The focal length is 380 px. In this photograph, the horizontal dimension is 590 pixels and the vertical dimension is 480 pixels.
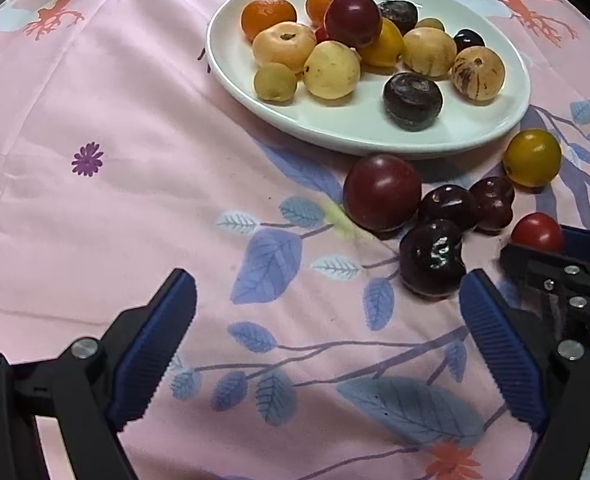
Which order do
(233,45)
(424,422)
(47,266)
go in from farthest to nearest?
(233,45)
(47,266)
(424,422)

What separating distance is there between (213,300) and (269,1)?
0.741 feet

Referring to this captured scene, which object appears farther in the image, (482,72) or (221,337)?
(482,72)

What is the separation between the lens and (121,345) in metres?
0.082

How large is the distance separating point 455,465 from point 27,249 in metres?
0.250

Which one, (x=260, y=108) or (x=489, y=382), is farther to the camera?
(x=260, y=108)

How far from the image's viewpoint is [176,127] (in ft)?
0.778

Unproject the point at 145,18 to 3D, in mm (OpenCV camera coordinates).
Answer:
(-159, -216, 313)

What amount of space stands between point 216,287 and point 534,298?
16.9 centimetres

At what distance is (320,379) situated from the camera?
160 millimetres

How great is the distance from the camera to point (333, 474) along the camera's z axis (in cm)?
13.6

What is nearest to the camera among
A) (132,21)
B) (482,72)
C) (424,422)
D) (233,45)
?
(424,422)

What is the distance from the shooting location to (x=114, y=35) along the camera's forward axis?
296 millimetres

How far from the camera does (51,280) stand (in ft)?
0.584

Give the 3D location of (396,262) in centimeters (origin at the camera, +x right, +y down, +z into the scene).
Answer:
(5.2, 1.3, 18.9)

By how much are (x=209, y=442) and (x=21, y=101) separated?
0.299 metres

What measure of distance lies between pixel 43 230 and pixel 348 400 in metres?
0.192

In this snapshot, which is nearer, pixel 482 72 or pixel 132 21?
pixel 482 72

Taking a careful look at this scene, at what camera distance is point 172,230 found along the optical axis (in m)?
0.197

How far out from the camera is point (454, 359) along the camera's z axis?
16.3cm

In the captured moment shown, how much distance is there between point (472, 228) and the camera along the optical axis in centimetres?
18.5

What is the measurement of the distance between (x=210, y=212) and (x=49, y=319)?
11.1cm

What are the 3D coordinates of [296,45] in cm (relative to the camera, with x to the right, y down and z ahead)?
(-0.1, -13.2, 23.3)
